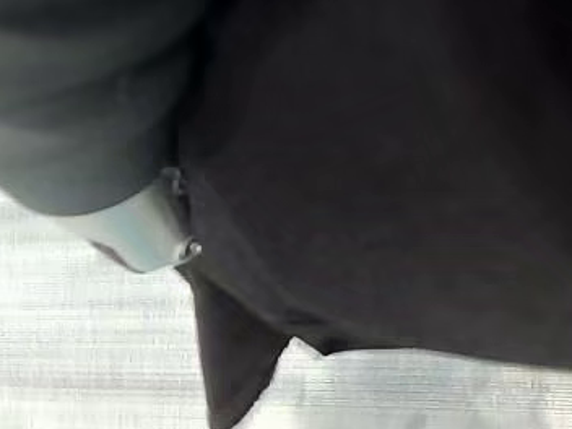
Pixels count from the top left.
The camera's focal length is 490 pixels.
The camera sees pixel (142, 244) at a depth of 9 cm.
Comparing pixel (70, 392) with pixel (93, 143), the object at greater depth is pixel (70, 392).
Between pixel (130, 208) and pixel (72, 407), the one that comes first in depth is pixel (130, 208).
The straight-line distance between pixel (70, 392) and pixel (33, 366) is 7 cm.
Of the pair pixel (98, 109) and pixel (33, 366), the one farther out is pixel (33, 366).
